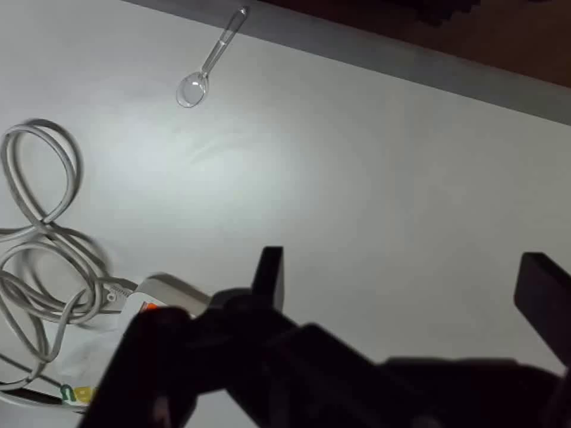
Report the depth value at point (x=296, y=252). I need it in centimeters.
Point (x=296, y=252) sits about 53.2 cm away.
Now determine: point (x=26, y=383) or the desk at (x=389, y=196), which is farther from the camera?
Looks like point (x=26, y=383).
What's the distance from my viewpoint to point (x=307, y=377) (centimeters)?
Point (x=307, y=377) sits about 8.4 cm away.
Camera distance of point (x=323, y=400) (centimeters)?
I'd estimate 8.2 cm.
